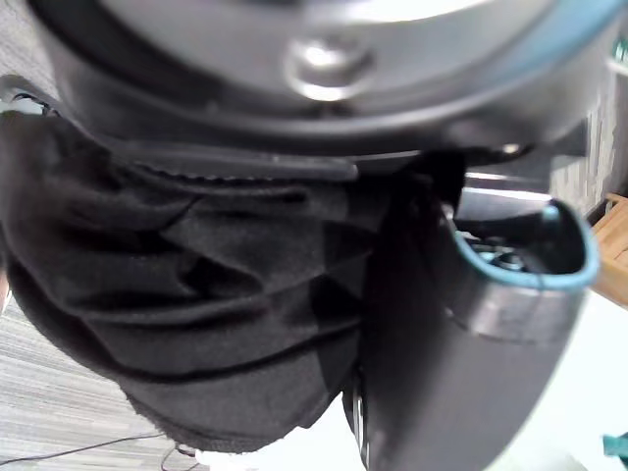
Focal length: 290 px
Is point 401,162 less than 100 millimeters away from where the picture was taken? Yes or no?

Yes

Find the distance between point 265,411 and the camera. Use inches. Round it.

Looking through the camera, point 265,411 is about 4 inches away.

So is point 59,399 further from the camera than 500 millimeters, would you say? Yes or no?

Yes

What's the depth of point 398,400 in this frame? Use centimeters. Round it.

Along the camera's viewing axis, point 398,400 is 6 centimeters out.

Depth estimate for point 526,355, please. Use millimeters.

The camera sees point 526,355 at a depth of 46 millimeters.

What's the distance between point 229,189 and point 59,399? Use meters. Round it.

Going straight from point 229,189 to point 59,399 covers 1.09 meters.

